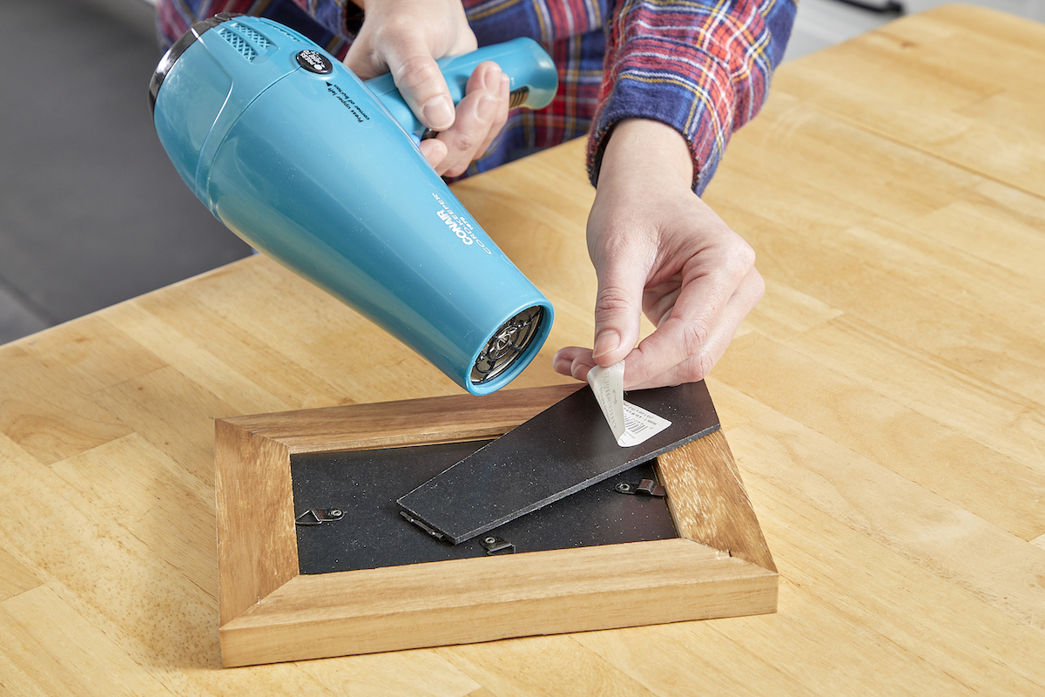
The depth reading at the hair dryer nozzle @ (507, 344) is 68.2 cm.
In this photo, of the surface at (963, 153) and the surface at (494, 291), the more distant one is the surface at (963, 153).
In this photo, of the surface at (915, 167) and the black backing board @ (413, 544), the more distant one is the surface at (915, 167).
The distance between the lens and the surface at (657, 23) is 84.2 cm.
